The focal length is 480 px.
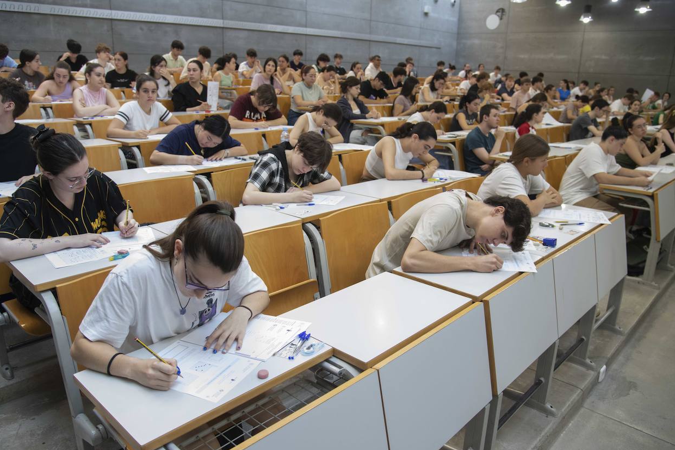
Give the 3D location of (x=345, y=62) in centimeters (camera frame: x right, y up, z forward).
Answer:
(21, 442, 1299)

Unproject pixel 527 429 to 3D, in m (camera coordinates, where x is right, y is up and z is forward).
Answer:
(0.86, -0.92, 2.13)

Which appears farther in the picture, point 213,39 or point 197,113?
point 213,39

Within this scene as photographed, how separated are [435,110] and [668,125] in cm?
303

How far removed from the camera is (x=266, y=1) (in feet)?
35.7

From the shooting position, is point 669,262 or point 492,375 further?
point 669,262

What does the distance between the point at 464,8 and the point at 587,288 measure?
1578 centimetres

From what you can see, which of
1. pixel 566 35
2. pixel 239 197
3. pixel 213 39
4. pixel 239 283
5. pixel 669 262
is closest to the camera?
pixel 239 283

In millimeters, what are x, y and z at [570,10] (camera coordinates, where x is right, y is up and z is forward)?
(6574, 6042, 13489)

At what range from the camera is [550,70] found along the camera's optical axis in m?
14.1

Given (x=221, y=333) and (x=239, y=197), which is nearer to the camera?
(x=221, y=333)

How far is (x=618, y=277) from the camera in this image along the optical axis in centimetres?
275

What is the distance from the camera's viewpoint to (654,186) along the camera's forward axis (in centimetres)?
373

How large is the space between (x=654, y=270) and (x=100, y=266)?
3917 millimetres

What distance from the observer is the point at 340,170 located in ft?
12.3

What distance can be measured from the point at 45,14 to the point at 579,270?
29.9ft

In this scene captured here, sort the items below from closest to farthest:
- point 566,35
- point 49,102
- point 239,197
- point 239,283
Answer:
point 239,283 → point 239,197 → point 49,102 → point 566,35

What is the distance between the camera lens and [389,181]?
11.4 ft

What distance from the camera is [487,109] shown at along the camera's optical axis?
471 cm

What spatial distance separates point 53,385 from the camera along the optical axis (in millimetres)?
2197

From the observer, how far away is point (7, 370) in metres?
2.14

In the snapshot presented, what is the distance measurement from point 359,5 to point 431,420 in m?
13.2

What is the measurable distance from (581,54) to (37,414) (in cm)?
1517
